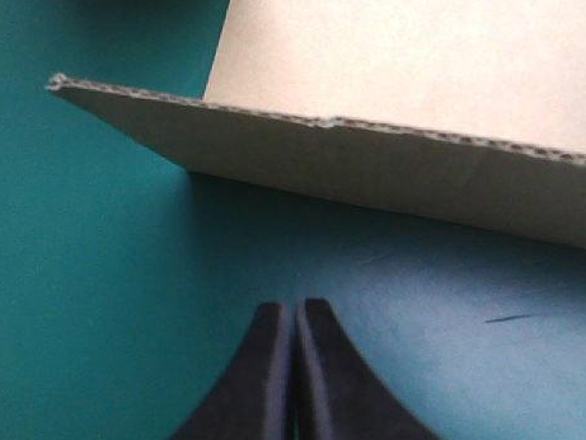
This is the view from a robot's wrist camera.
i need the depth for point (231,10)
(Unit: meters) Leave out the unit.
0.243

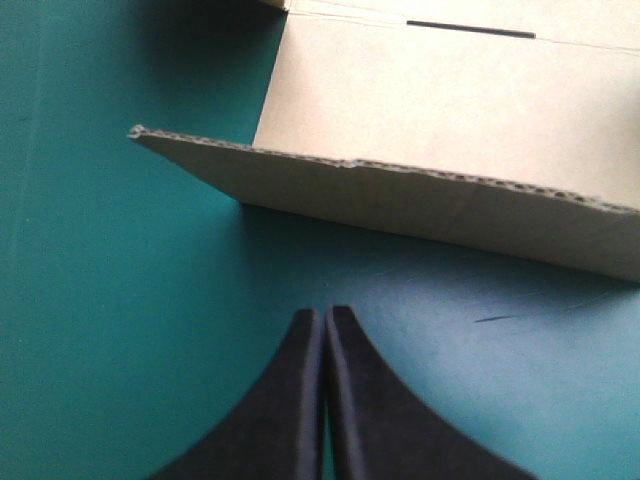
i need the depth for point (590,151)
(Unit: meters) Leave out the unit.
0.215

